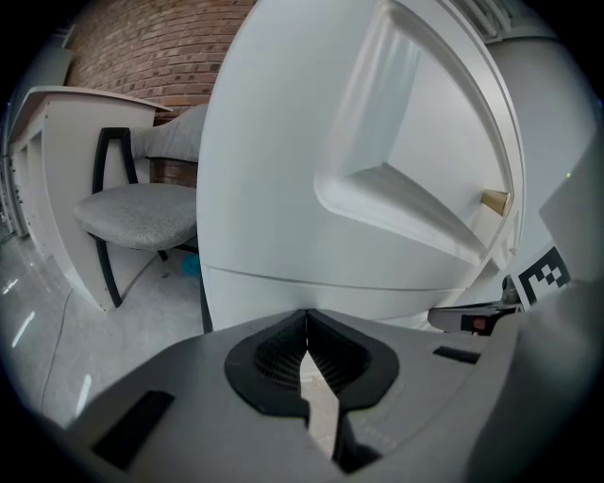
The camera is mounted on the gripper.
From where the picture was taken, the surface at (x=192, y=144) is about 41.2cm away.
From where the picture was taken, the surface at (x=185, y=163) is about 44.0cm away.
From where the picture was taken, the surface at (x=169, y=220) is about 22.4cm away.
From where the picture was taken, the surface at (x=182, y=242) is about 22.1cm away.
